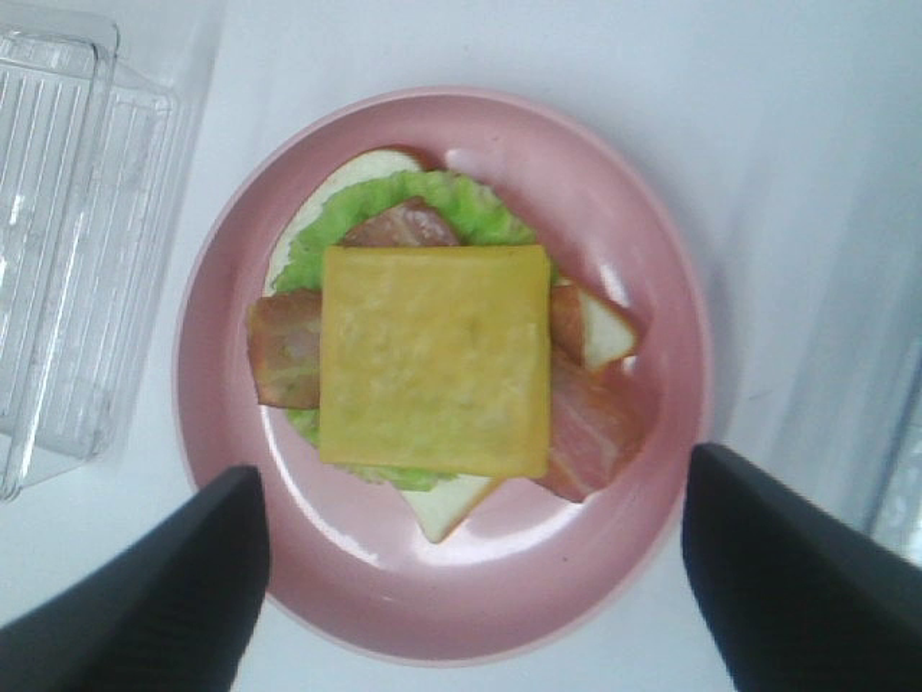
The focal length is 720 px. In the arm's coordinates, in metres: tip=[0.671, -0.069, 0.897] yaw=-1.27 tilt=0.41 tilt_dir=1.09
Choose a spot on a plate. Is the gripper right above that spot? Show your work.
Plate: pixel (536, 561)
Going straight down, the gripper lands at: (565, 382)
Gap right in the picture ≈ -0.013 m
Gap up in the picture ≈ -0.073 m
Picture right, in the arm's axes = (cos(yaw), sin(yaw)) = (cos(-1.27), sin(-1.27)) = (0.296, -0.955)
Picture up, in the arm's axes = (-sin(yaw), cos(yaw)) = (0.955, 0.296)
Move = gap right · picture right + gap up · picture up = -0.013 · (0.296, -0.955) + (-0.073) · (0.955, 0.296) = (-0.074, -0.009) m
Target = tip + move = (0.671, -0.069) + (-0.074, -0.009) = (0.597, -0.078) m
Distance to move = √((-0.074)² + (-0.009)²) = 0.075 m
Lined up (within 0.02 m)? 0.075 ≥ 0.02, so no
